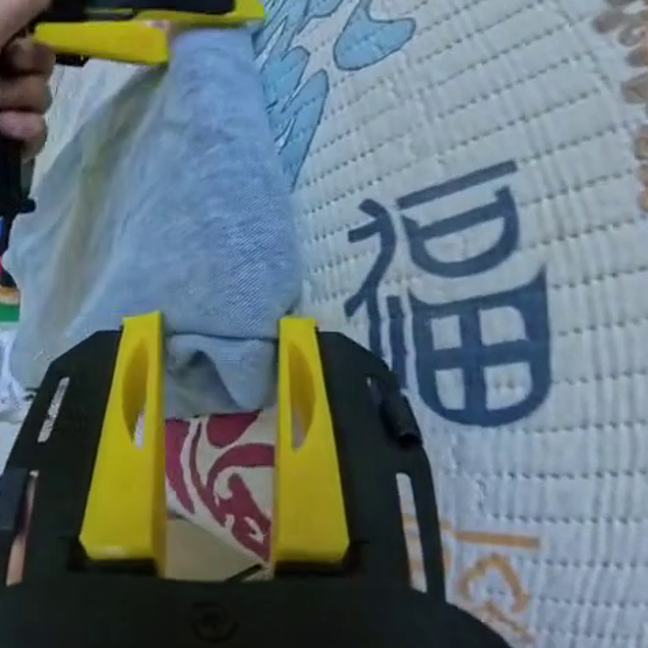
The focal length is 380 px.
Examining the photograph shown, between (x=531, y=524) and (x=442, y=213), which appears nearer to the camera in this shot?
(x=531, y=524)

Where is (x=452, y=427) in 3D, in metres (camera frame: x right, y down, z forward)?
(0.045, 0.034, 0.128)

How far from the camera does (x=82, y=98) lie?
448 millimetres

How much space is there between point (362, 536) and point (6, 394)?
689 millimetres

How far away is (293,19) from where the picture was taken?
17.3cm

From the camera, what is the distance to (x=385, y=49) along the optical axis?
0.470ft

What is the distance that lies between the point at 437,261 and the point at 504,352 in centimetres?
3.9

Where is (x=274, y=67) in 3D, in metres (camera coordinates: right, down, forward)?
(-0.019, -0.141, 0.184)

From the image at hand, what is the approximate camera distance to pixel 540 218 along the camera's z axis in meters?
0.113

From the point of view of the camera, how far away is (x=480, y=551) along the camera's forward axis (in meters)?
0.115

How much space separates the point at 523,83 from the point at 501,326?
82 millimetres

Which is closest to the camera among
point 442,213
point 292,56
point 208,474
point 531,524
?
point 531,524

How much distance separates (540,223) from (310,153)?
10.6 centimetres

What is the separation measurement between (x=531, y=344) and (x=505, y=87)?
8.6cm

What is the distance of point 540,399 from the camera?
4.38 inches

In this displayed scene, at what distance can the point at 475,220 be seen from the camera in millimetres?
126

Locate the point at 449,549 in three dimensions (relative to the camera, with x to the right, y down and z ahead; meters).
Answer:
(0.047, 0.076, 0.119)

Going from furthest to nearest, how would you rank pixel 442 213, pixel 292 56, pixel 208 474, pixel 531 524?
pixel 208 474 > pixel 292 56 > pixel 442 213 > pixel 531 524

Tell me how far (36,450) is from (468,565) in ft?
0.451

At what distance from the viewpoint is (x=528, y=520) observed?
10.8 centimetres

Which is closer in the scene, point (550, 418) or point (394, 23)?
point (550, 418)

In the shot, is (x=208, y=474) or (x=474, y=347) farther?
(x=208, y=474)

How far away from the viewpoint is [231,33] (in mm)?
180
